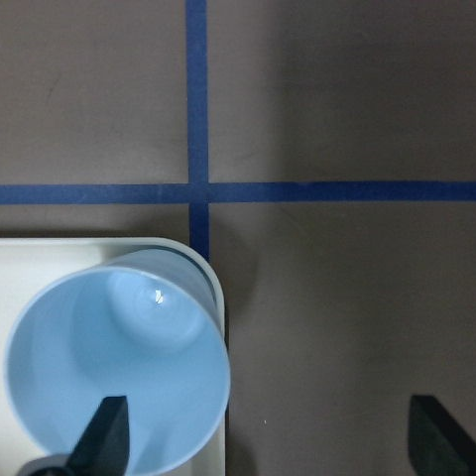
How much further along its pointing direction must the tool tip go to reach the level of the pale blue cup (cm)? Answer in a sentence. The forward offset of the pale blue cup from the gripper's fingertips along the tool axis is 7.6 cm.
From the hand camera, give the pale blue cup's vertical offset from the gripper centerline. Measure in cm. Answer in a sentence. Seen from the wrist camera, the pale blue cup sits off the gripper axis vertically, at 0.4 cm up.
